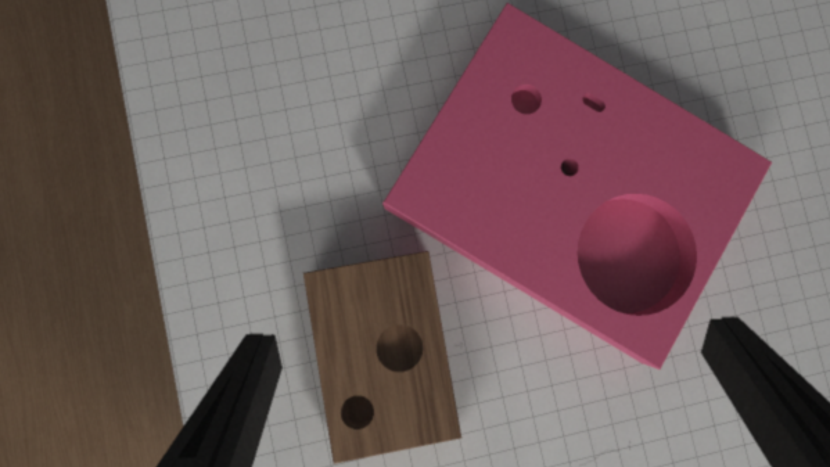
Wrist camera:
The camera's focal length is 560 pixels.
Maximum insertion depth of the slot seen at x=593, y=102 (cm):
0.5 centimetres
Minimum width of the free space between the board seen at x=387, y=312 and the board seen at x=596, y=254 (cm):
0.7 centimetres
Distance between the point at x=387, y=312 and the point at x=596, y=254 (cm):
9.1 centimetres
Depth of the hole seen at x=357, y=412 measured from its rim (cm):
1.0 centimetres
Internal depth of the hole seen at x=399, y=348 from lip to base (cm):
0.7 centimetres
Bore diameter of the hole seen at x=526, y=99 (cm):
1.2 centimetres
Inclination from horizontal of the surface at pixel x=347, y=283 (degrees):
0 degrees
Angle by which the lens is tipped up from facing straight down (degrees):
5 degrees
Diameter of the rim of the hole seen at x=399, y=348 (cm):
1.8 centimetres
